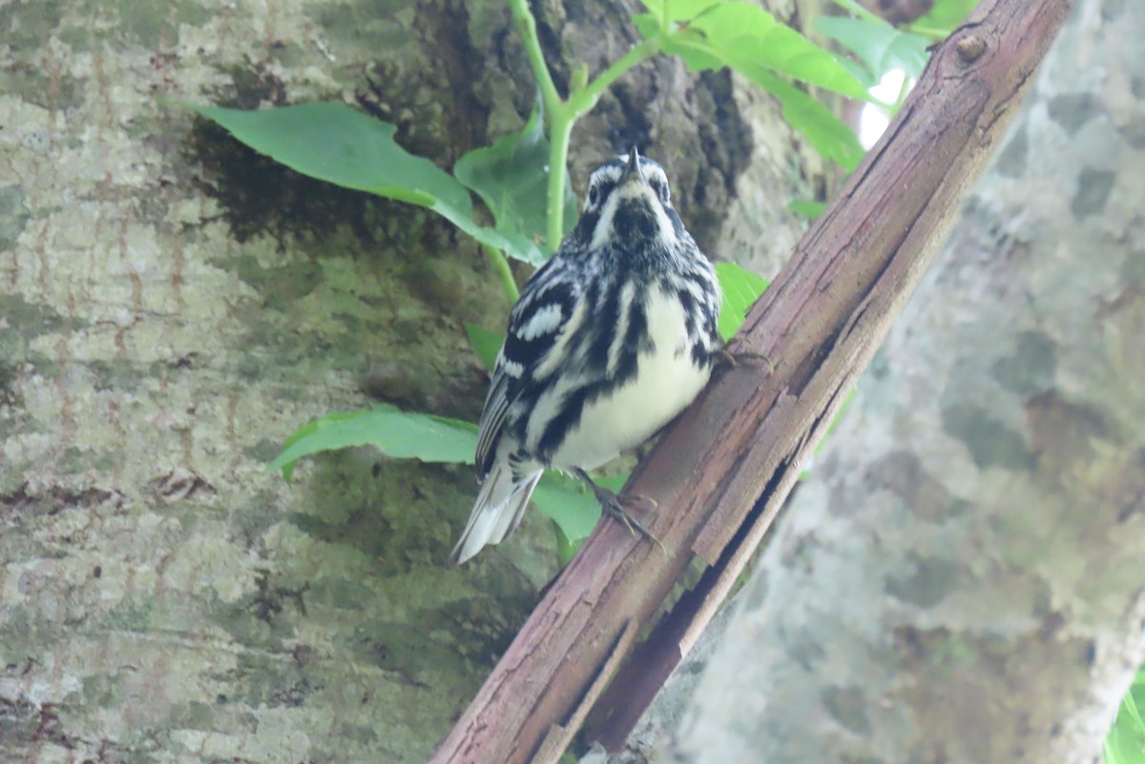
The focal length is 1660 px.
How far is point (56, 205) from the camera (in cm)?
36.3
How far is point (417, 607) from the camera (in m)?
0.358
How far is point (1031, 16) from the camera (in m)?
0.324
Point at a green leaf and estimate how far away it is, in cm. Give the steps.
Pixel: (360, 161)
Opposite edges: (188, 107), (542, 254)
Span in the image = √((542 - 188)² + (254 - 107)²) = 383 px
Actual span ≈ 8.3 cm
Depth = focal length · actual span / span in the image = 1660 · 8.3 / 383 = 36.0 cm
